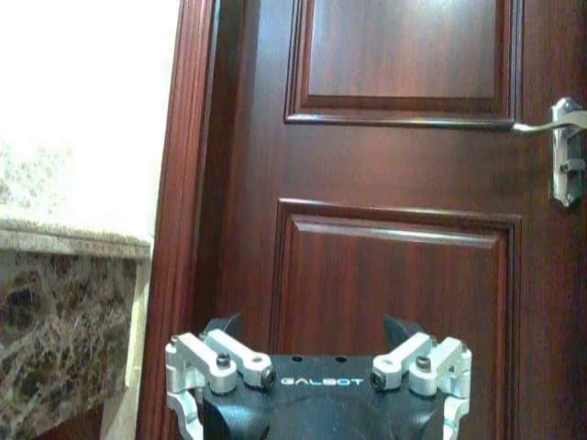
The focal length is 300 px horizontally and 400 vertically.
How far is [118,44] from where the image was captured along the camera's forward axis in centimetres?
60.7

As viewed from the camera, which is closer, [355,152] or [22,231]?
[22,231]

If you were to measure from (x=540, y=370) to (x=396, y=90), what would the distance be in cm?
44.5

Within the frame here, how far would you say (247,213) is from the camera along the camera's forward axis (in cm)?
61.4

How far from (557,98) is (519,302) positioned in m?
0.281

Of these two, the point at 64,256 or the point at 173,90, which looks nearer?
the point at 64,256

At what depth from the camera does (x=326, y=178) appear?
59.6 centimetres

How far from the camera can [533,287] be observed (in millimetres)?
514

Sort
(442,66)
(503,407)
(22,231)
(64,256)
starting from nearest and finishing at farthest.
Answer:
(22,231) → (64,256) → (503,407) → (442,66)

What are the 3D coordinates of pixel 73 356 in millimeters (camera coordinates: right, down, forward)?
(-316, 142, 420)

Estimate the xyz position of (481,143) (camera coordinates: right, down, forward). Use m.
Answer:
(0.336, -0.109, 0.551)

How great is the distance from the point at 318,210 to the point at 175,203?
265 mm

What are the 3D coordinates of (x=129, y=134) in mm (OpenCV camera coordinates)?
(-325, -127, 576)

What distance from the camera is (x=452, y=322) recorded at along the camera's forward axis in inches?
20.98

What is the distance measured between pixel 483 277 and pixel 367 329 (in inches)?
8.52

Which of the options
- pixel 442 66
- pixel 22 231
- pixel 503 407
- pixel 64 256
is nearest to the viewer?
pixel 22 231

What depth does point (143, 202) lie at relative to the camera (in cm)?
54.2

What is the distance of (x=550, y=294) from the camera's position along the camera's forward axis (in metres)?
0.509

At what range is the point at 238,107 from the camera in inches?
25.15

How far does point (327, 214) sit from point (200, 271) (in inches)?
9.92

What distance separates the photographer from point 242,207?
0.616m

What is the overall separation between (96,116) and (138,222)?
0.202 meters

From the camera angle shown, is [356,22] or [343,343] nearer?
[343,343]
